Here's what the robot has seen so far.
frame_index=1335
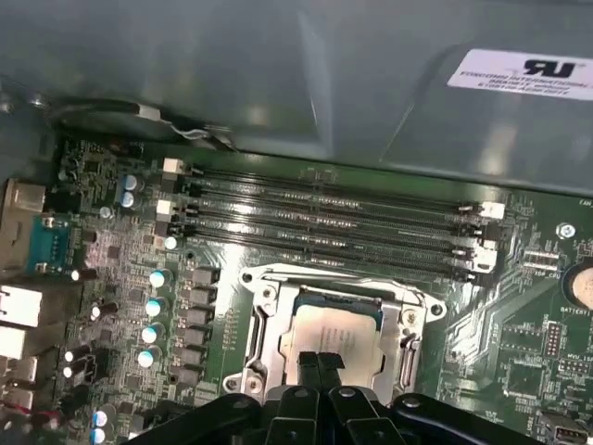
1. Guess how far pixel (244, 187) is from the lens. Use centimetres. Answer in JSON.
{"result_cm": 18.9}
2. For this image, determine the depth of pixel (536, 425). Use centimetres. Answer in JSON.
{"result_cm": 17.4}
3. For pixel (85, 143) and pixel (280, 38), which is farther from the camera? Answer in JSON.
{"result": "pixel (85, 143)"}
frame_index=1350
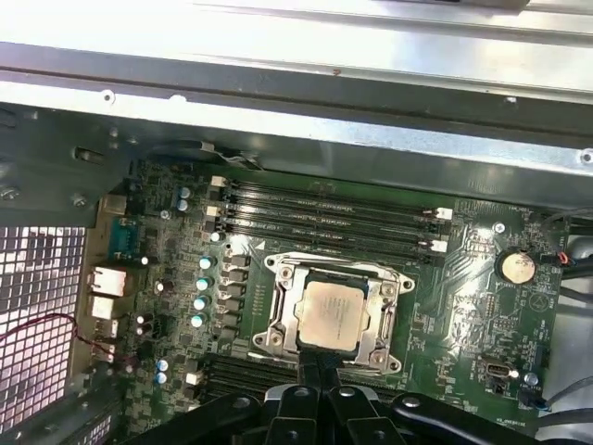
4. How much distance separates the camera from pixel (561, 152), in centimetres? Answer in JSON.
{"result_cm": 9.9}
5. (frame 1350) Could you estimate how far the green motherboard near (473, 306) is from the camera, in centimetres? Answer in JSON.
{"result_cm": 24.5}
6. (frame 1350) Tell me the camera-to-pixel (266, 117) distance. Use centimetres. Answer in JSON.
{"result_cm": 10.8}
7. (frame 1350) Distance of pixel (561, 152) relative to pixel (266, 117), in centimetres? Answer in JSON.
{"result_cm": 8.2}
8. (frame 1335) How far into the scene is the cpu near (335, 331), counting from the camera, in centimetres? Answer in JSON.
{"result_cm": 17.7}
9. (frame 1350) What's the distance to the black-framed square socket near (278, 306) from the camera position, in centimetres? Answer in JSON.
{"result_cm": 25.7}
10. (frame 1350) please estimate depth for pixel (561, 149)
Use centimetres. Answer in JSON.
{"result_cm": 9.8}
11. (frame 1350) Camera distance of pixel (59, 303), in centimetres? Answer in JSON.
{"result_cm": 22.3}
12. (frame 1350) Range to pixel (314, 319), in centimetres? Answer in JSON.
{"result_cm": 24.9}
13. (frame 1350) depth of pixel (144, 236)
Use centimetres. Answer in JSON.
{"result_cm": 27.2}
